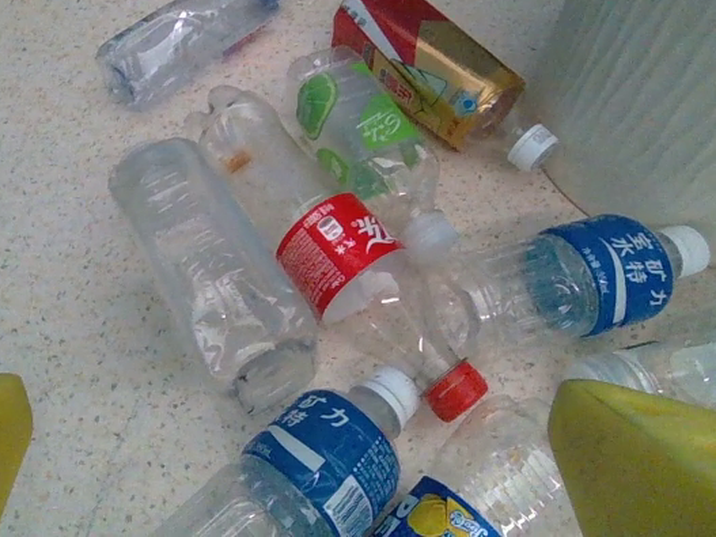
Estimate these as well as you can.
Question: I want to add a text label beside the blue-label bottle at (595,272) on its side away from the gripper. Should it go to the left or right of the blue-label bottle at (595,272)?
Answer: right

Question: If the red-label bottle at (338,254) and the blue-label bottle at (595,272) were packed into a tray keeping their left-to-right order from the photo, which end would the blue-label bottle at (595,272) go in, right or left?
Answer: right

